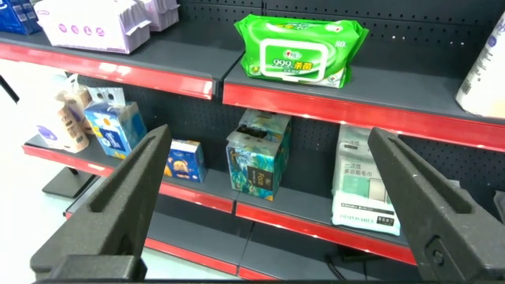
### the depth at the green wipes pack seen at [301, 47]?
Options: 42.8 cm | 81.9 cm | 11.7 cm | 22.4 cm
42.8 cm

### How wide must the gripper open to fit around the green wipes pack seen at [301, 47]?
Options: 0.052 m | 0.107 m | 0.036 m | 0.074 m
0.107 m

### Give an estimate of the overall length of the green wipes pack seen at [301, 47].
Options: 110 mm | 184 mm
184 mm

